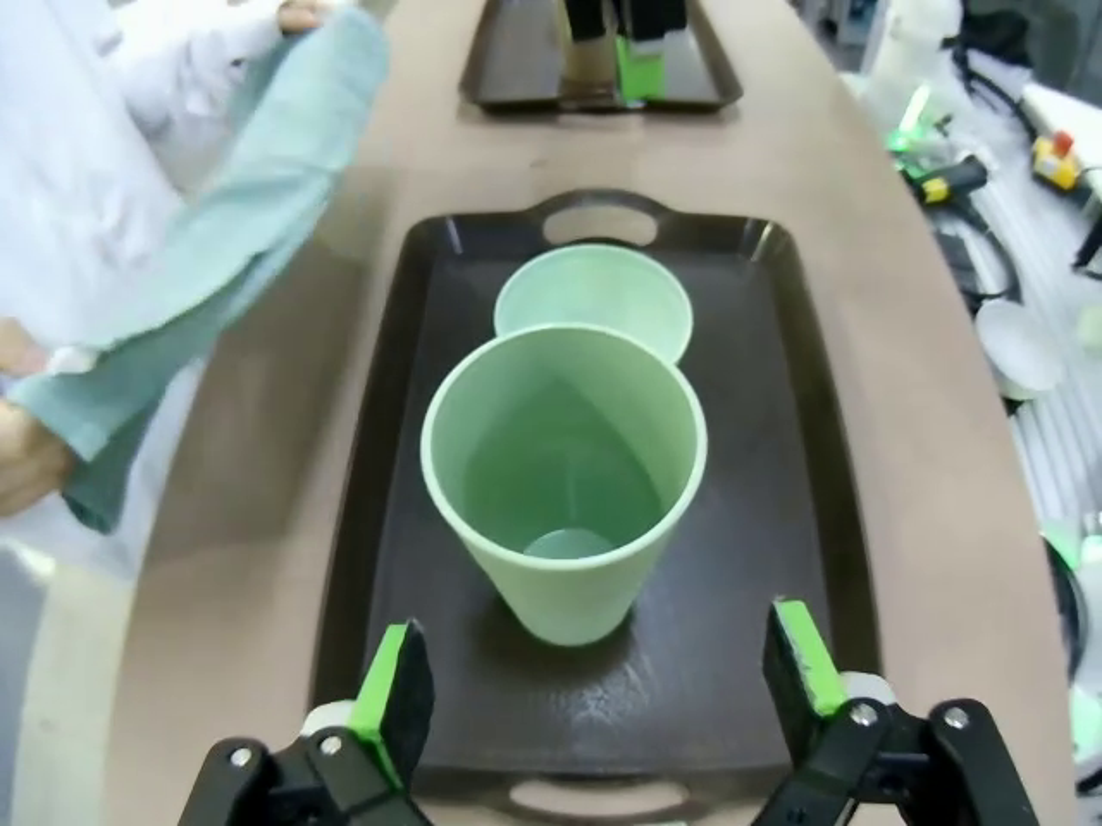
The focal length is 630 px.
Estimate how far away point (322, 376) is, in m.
0.411
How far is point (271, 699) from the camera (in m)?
0.296
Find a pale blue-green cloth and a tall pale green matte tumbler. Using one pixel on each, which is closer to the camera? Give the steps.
Pale blue-green cloth: at (269, 214), depth ≈ 31.9 cm
Tall pale green matte tumbler: at (563, 439), depth ≈ 26.3 cm
Comparison: 26.3 < 31.9
Answer: tall pale green matte tumbler
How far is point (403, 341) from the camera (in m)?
0.405
